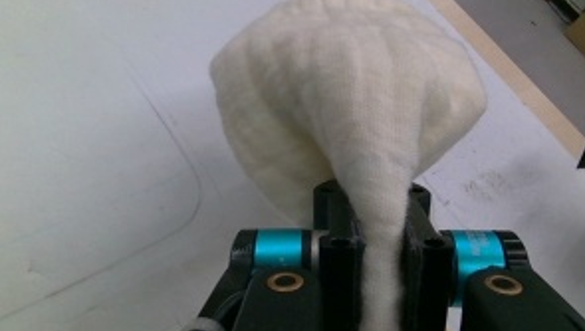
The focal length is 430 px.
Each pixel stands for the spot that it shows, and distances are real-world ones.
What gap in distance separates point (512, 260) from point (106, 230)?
0.506ft

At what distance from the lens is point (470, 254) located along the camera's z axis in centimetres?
7.6

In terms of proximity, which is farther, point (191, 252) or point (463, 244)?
point (191, 252)

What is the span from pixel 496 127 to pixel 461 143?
2.45 inches

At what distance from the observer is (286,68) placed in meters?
0.100

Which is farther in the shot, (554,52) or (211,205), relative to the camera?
(554,52)

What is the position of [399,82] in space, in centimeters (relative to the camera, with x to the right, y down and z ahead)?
(2.5, -1.9, 9.7)

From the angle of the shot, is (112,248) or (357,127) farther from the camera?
(112,248)

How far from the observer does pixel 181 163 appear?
0.690 feet

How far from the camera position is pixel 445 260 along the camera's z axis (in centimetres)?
7.4

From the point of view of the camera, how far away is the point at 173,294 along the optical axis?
6.78 inches

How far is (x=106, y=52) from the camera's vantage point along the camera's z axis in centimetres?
23.3

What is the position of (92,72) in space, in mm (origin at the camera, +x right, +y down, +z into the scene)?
(-98, -46, 222)

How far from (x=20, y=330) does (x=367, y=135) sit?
0.135 m

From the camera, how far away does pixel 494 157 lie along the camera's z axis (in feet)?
1.105

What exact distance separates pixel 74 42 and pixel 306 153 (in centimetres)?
17.2

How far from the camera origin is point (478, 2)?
2376 mm

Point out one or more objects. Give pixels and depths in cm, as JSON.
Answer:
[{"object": "cloth", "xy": [371, 155], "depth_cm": 9.1}]
